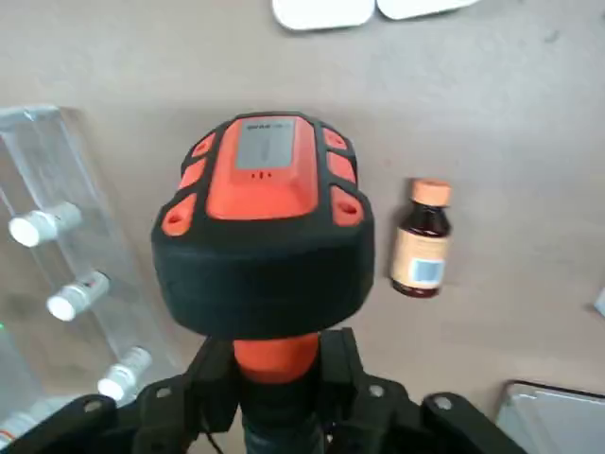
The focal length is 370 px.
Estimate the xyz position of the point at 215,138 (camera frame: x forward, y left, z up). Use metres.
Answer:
(0.117, 0.029, 0.030)

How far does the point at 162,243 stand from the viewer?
0.079m

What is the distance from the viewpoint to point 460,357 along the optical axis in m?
0.378

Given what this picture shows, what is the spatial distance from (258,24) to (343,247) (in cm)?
28.5

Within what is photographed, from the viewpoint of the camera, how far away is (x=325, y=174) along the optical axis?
0.320ft

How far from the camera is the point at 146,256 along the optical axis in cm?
39.9

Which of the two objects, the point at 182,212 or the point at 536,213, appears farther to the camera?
the point at 536,213

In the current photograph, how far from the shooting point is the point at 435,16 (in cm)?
27.6

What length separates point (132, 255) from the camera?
1.316ft

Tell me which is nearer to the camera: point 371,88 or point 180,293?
point 180,293

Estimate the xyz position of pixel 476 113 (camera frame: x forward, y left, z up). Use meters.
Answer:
(0.295, -0.139, 0.095)

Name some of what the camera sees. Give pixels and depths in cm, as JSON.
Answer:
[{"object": "brown bottle", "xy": [421, 243], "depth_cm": 29.8}]

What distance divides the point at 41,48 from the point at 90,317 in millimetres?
295

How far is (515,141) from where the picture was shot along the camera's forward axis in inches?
11.71

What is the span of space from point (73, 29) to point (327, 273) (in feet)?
1.240

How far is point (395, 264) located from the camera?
317mm

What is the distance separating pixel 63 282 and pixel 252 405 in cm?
41.3

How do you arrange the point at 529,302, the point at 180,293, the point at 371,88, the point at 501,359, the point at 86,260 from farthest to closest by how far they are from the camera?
the point at 86,260 > the point at 501,359 > the point at 529,302 > the point at 371,88 > the point at 180,293
